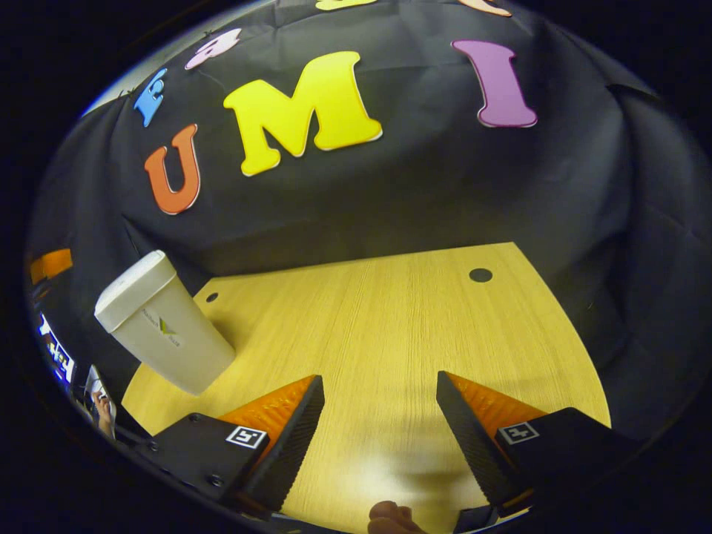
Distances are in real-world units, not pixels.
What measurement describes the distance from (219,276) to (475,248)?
88.3 centimetres

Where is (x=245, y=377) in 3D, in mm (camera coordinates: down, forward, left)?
(253, 405, 236)

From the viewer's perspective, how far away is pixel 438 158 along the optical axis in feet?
1.46

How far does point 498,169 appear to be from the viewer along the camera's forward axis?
0.42 m

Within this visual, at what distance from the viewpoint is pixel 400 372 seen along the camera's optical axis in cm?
34.2

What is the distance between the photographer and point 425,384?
12.19 inches

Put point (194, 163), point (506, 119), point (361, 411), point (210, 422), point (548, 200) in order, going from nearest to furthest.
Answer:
point (210, 422) < point (361, 411) < point (506, 119) < point (548, 200) < point (194, 163)

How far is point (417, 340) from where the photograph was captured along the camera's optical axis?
38.8 cm

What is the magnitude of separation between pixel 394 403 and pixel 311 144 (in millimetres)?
598

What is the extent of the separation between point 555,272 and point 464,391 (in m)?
0.69

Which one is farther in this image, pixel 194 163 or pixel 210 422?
pixel 194 163

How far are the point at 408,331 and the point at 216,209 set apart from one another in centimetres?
64.5

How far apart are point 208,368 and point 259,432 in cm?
47.1

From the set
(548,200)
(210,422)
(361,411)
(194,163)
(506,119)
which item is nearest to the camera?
(210,422)

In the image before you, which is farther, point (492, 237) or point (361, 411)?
point (492, 237)

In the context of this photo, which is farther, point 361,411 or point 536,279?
point 536,279

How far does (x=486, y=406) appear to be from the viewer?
8.8 centimetres

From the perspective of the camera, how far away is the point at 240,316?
0.59m

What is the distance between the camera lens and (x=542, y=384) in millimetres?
227

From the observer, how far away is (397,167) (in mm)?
477

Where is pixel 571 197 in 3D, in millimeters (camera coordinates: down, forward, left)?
(-206, 383, -528)

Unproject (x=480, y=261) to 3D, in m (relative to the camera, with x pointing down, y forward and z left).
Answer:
(-0.017, 0.521, -0.300)

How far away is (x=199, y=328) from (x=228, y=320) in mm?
196
